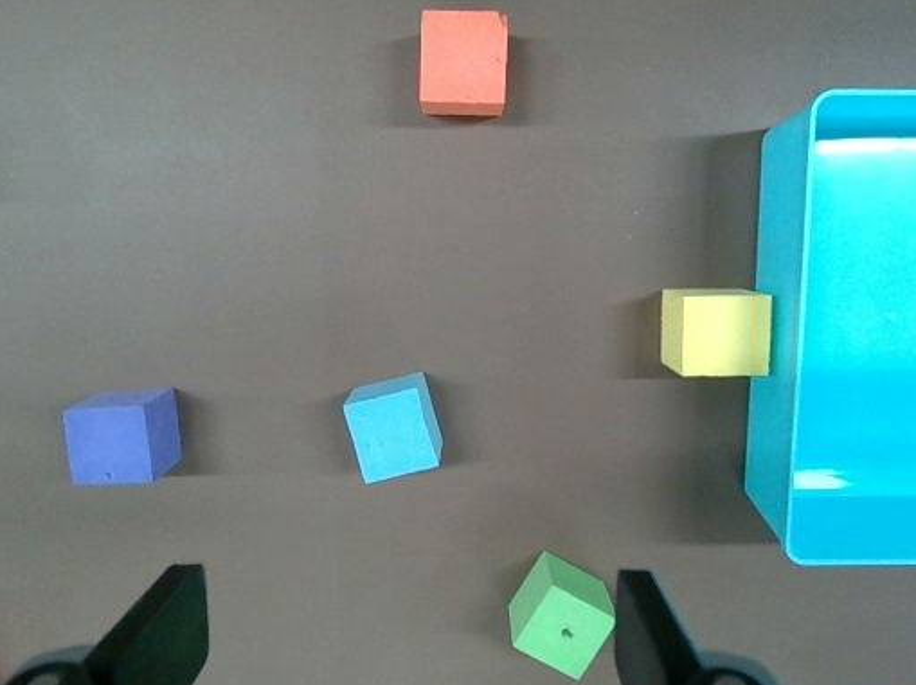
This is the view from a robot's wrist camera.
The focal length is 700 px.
<question>Swiping on a touchscreen showing this image from the orange block located at (465, 42) straight over to the blue block located at (125, 441), would the swipe go left or right?</question>
<answer>Left.</answer>
<question>If the gripper's shell got scuffed by the blue block located at (125, 441), which side, left or right in the camera's view, would the scuff least likely be on?</question>
<answer>Right.</answer>
